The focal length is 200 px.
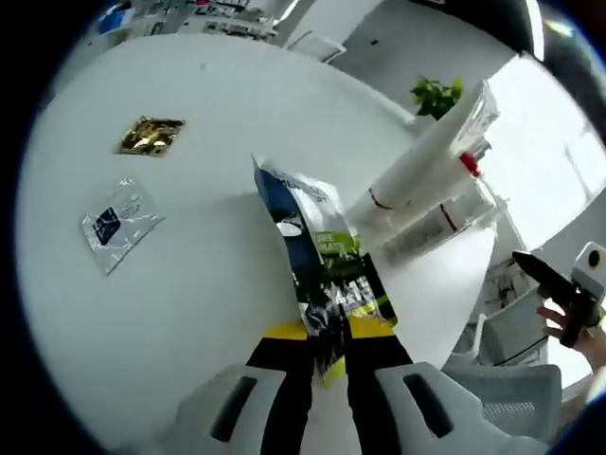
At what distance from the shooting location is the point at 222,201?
5.56 inches

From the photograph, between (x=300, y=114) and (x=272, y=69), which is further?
(x=272, y=69)

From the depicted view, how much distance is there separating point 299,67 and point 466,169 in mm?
615

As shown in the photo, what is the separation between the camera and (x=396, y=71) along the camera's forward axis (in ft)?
6.003

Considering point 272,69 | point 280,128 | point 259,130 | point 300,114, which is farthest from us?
point 272,69

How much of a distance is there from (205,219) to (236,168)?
6.1 cm

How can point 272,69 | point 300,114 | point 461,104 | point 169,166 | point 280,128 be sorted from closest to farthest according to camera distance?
point 461,104 → point 169,166 → point 280,128 → point 300,114 → point 272,69

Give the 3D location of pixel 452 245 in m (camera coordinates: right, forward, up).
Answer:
(0.248, 0.328, -0.026)

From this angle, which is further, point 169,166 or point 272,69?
point 272,69

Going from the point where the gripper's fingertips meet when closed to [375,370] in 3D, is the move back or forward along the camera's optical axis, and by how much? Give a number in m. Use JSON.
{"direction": "back", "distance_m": 0.064}

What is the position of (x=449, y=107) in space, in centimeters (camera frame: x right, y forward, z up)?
(52.7, 59.2, 52.0)

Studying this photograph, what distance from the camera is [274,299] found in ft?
0.414

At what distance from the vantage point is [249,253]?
0.133 meters

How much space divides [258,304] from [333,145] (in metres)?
0.240

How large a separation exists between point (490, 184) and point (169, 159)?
231.8 cm

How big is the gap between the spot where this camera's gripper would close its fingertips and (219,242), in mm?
82

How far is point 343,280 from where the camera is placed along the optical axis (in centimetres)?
15.8

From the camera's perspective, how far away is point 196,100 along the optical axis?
18.1cm

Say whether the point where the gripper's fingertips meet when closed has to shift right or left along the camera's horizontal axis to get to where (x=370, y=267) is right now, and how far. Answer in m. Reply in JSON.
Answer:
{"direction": "right", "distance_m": 0.046}

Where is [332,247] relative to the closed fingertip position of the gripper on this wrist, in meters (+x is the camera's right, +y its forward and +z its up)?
(0.011, 0.041, 0.038)

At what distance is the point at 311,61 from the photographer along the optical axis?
0.657 meters

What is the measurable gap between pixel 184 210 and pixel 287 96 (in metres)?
0.295

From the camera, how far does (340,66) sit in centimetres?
232.8

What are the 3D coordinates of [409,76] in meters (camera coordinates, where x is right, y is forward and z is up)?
(1.068, 1.745, 1.927)

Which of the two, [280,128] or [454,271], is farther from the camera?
[454,271]

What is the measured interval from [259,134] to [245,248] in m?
0.146

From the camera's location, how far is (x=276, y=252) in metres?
0.145
